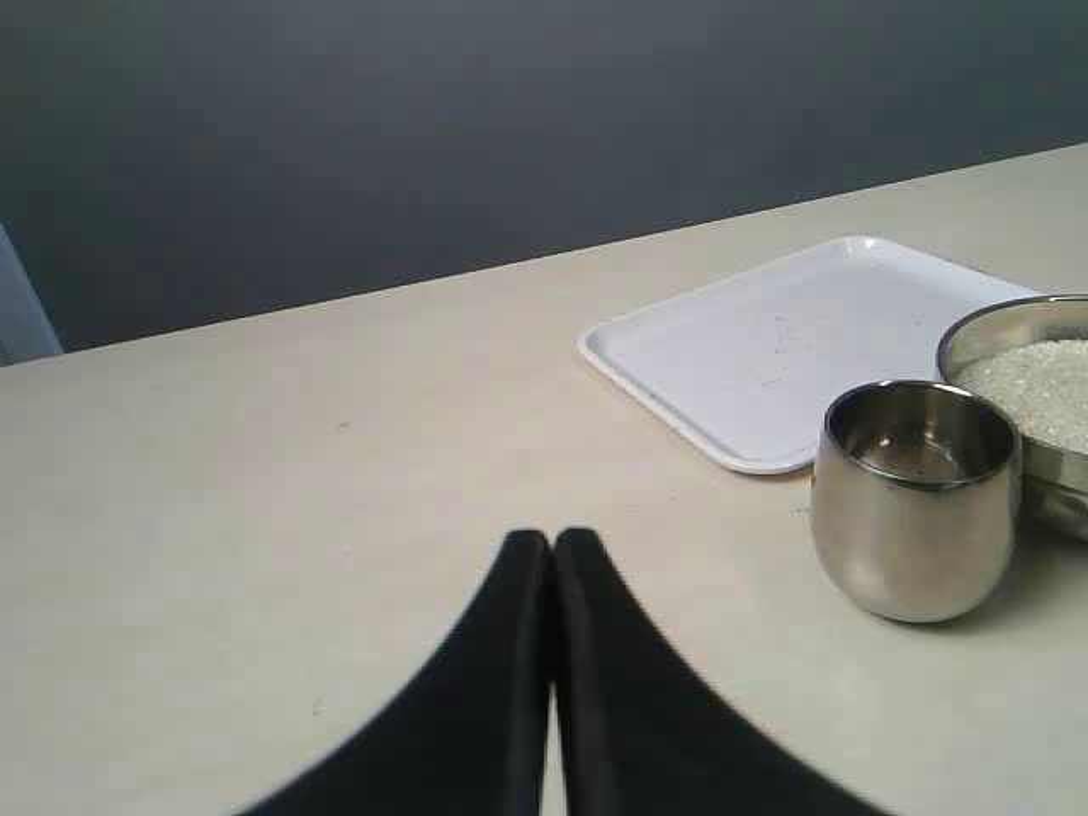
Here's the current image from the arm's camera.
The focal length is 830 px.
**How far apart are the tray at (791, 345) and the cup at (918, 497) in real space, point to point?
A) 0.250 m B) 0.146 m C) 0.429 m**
A)

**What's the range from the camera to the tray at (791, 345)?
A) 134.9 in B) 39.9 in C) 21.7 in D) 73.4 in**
C)

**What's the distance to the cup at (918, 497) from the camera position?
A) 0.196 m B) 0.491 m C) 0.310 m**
C)

